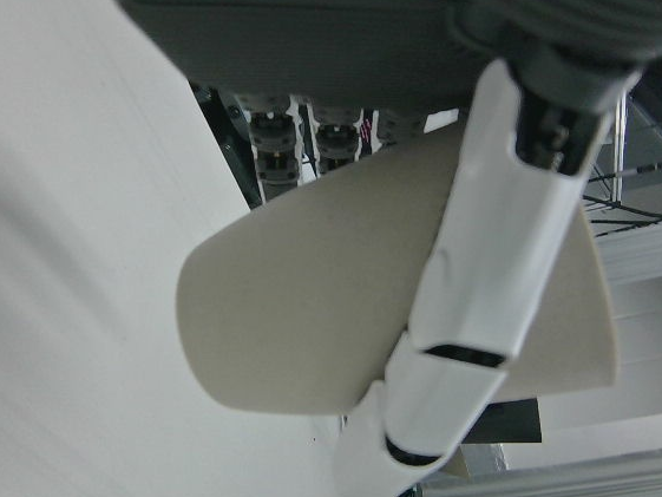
How far is the point at (610,361) from me, looking through this camera?
About 10.6 cm

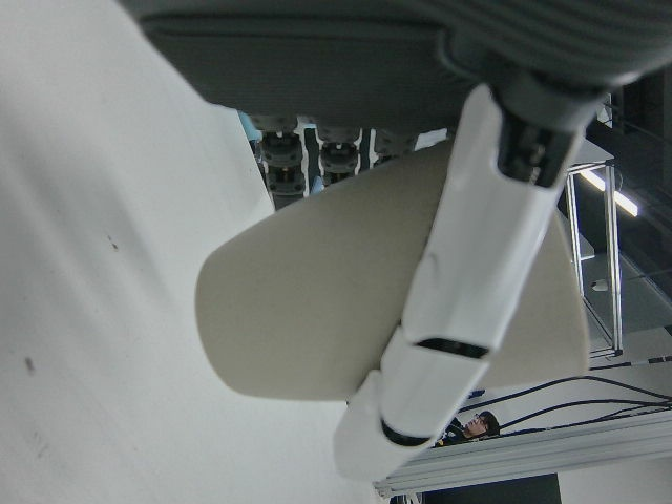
How far is the point at (369,330) from me, looking through this camera?
About 11.5 cm

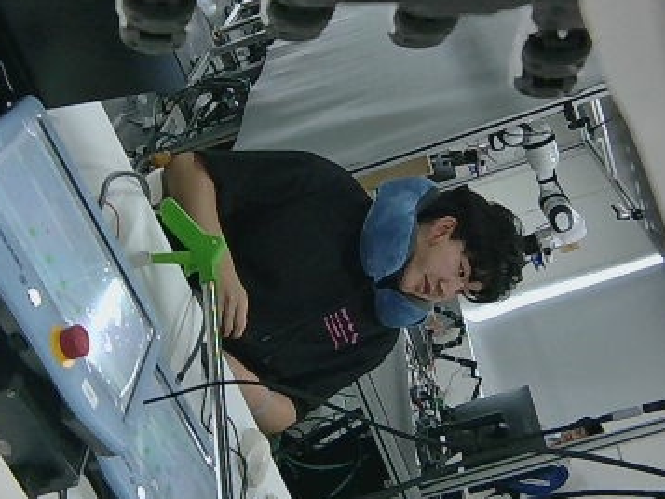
How far is the point at (645,56) from me, looking through this camera?
About 8.0 cm

